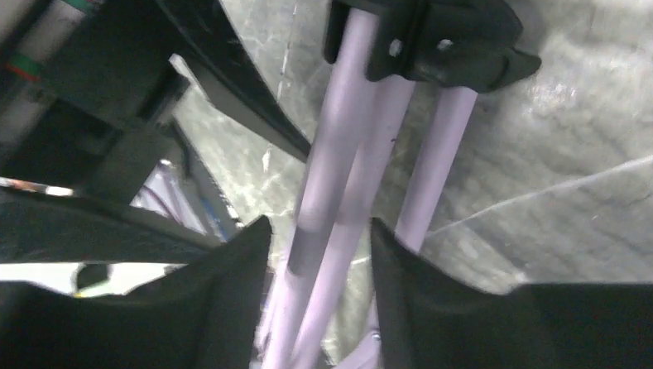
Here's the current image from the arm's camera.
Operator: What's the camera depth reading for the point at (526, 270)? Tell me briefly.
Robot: Maybe 13.8 centimeters.
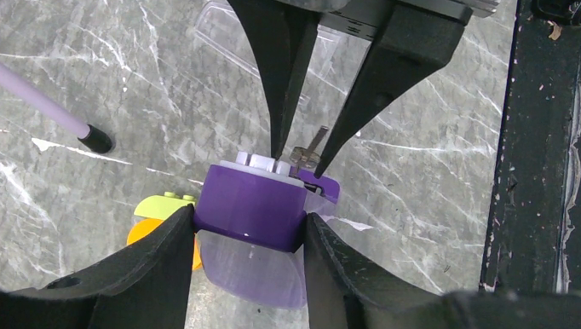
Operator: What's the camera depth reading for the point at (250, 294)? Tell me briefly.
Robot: Maybe 14.8 centimeters.
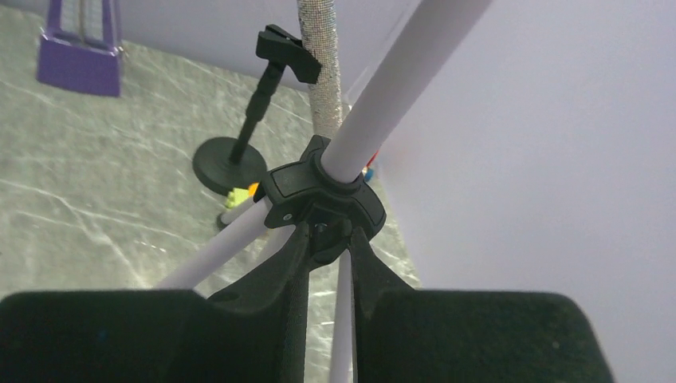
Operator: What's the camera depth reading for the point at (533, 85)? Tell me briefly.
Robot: Maybe 46.9 centimeters.
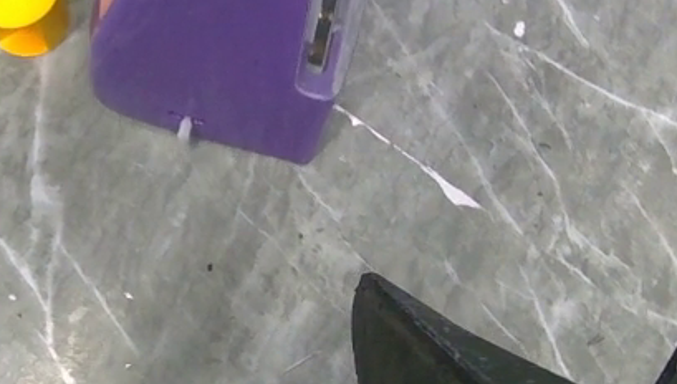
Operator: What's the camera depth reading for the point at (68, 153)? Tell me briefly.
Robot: Maybe 30.4 centimeters.
